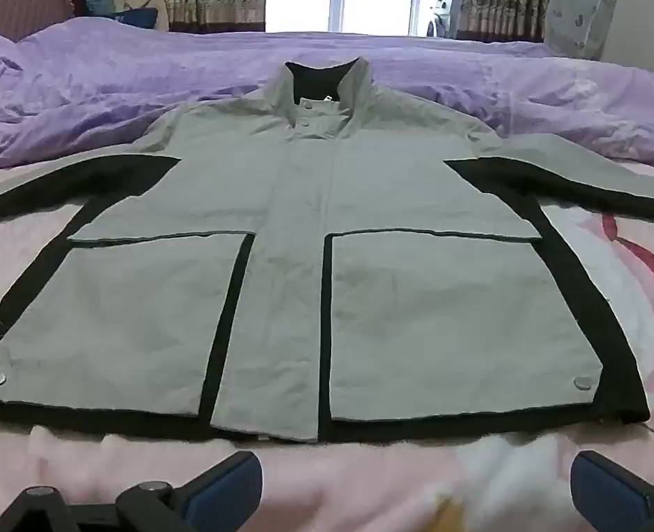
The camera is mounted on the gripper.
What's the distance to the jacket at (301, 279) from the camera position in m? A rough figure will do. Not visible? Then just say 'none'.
Roughly 0.43m.
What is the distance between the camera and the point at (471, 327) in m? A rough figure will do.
Roughly 0.38m.
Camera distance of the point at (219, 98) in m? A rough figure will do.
Roughly 0.86m.
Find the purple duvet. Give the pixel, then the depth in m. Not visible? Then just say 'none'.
(588, 97), 0.91m
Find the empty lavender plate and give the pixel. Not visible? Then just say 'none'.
none
